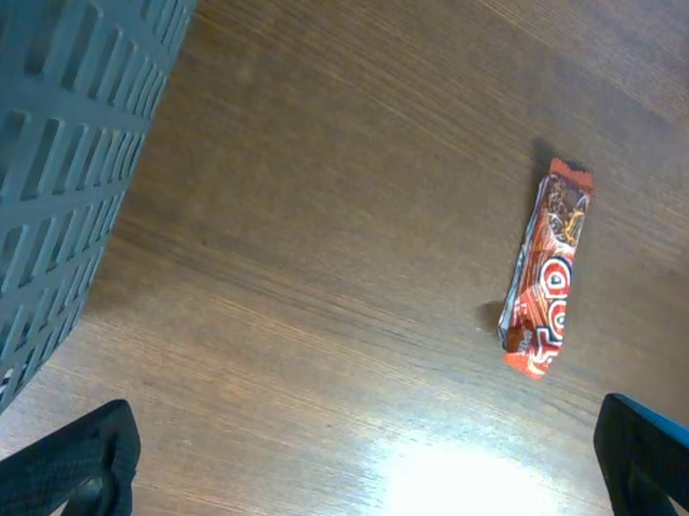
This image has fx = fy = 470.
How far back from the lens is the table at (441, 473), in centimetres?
The table at (441, 473) sits about 41.1 centimetres away.
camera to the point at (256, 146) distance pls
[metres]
About 0.343 metres.
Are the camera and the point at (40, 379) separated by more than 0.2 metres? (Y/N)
Y.
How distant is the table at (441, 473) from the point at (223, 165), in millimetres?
It comes to 321 millimetres.
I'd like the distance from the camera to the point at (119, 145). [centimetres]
The point at (119, 145) sits about 24.9 centimetres away.
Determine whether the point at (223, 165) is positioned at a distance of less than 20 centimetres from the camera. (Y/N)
N.
